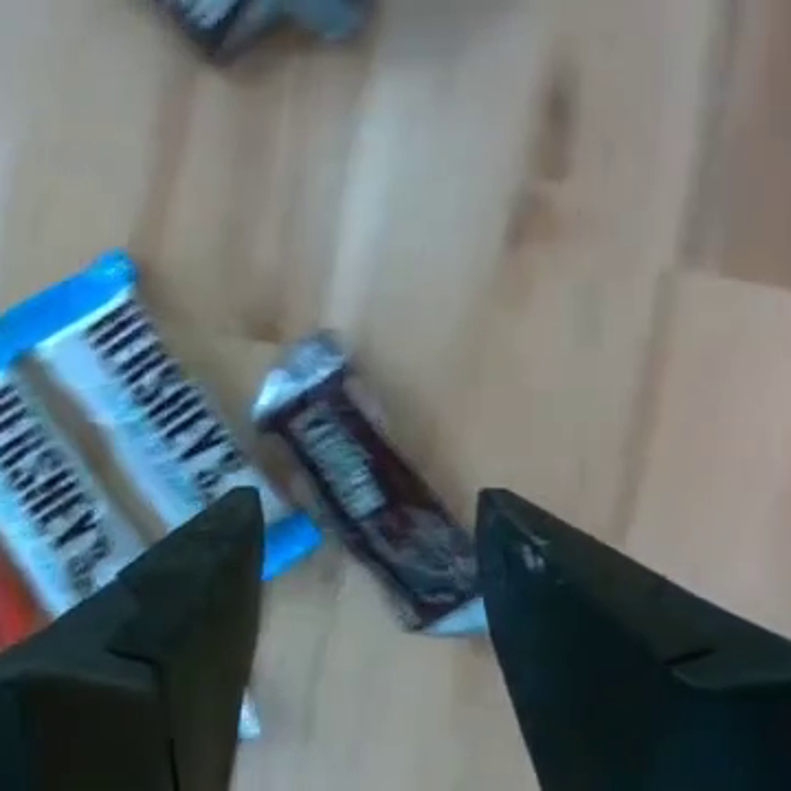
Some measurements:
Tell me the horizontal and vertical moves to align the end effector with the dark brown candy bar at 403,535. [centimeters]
1.3 centimetres to the right and 3.8 centimetres down
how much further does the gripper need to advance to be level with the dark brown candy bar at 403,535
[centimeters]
About 6.3 centimetres
